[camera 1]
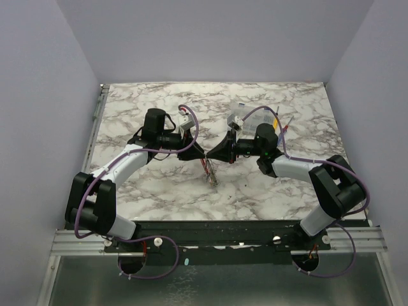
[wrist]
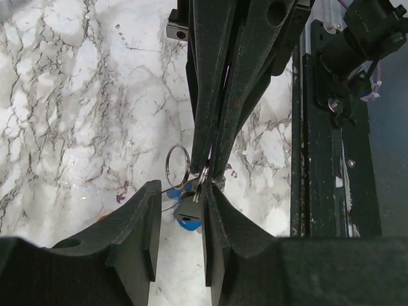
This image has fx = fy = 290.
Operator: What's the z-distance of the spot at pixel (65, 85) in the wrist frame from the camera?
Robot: 31.6 cm
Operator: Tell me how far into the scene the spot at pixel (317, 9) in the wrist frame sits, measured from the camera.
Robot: 57.7 cm
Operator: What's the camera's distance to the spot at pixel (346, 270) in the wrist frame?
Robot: 3.1 cm
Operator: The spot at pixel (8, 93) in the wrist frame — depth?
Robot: 28.9 cm
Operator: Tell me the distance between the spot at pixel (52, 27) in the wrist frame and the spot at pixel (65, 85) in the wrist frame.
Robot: 8.1 cm
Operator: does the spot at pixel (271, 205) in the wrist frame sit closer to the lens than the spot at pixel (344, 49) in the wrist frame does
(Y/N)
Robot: Y
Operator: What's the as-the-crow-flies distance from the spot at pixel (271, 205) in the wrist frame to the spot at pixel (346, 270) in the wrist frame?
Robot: 34.6 cm
